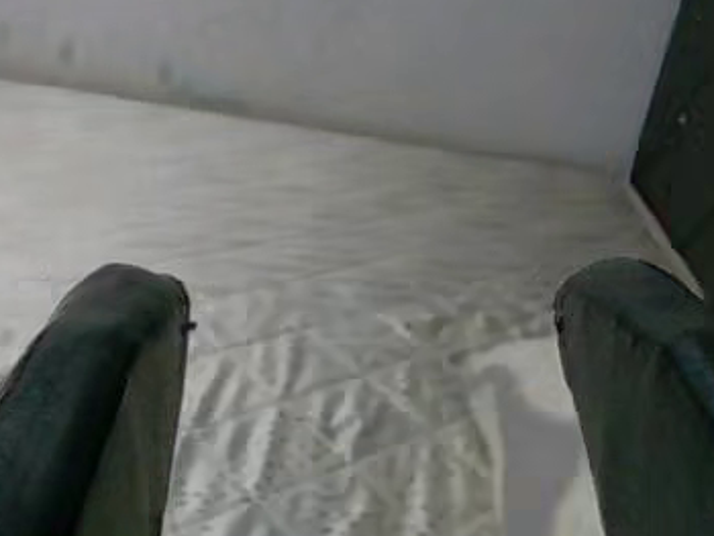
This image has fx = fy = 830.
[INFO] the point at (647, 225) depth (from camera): 124.5 cm
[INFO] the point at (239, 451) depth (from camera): 68.9 cm
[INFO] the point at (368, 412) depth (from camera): 76.3 cm
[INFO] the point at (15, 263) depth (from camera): 89.7 cm
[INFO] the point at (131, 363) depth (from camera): 7.5 cm
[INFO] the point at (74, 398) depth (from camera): 6.7 cm
